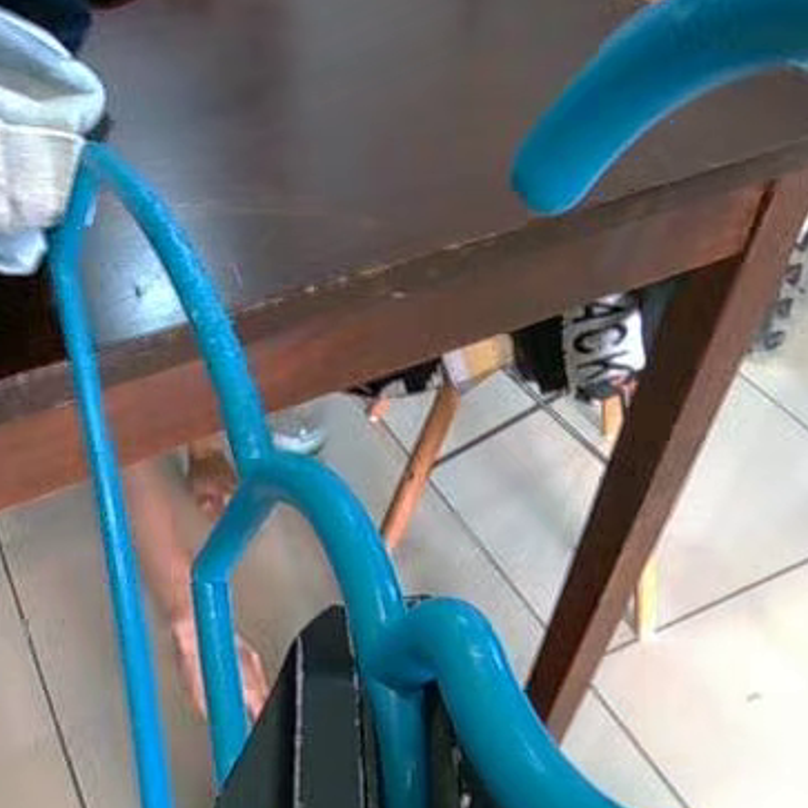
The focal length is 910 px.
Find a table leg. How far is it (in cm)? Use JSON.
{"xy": [722, 301], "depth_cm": 52.0}
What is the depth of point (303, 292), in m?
0.356
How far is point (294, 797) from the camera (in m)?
0.074
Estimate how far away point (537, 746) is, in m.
0.067
